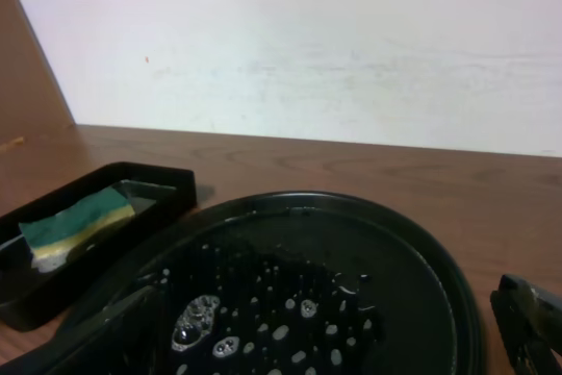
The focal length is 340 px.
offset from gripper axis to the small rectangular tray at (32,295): Left by 0.265 m, down by 0.148 m.
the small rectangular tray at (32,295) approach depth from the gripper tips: 0.164 m.
